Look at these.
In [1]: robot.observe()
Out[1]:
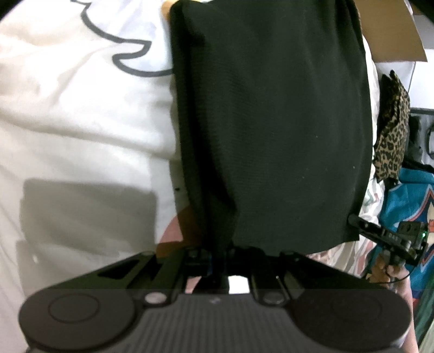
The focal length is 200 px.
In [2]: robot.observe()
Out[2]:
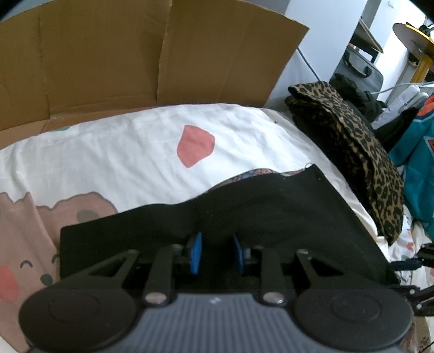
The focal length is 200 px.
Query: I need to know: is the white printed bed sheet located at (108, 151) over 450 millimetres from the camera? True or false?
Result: false
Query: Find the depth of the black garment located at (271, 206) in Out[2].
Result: 180 millimetres or so.
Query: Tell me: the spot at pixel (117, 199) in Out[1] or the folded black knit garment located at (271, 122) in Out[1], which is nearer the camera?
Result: The spot at pixel (117, 199) in Out[1] is nearer.
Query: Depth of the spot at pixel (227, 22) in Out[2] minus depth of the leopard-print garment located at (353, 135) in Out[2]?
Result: Estimated -53 millimetres.
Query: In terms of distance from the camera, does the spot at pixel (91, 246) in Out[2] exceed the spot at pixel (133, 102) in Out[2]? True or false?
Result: false
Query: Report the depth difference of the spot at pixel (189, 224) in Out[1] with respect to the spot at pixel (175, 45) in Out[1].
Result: The gap is 34 millimetres.
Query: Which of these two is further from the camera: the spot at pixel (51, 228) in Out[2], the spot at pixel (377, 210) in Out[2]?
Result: Farther: the spot at pixel (377, 210) in Out[2]
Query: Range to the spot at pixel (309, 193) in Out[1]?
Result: 182 millimetres or so.
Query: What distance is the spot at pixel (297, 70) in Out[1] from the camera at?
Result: It's about 139 millimetres away.
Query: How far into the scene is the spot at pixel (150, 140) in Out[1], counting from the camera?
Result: It's roughly 101 millimetres from the lens.
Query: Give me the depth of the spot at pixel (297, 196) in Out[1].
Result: The spot at pixel (297, 196) in Out[1] sits about 172 millimetres away.
